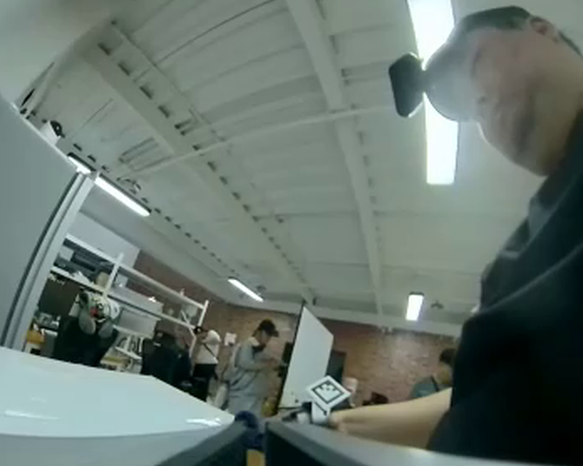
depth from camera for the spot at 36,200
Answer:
Approximately 457 mm.
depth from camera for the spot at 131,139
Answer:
Approximately 2405 mm.
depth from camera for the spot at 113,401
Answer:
Approximately 245 mm.
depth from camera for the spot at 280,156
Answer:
Approximately 2386 mm.
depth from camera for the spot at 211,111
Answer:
Approximately 2058 mm.
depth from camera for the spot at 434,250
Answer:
Approximately 3011 mm.
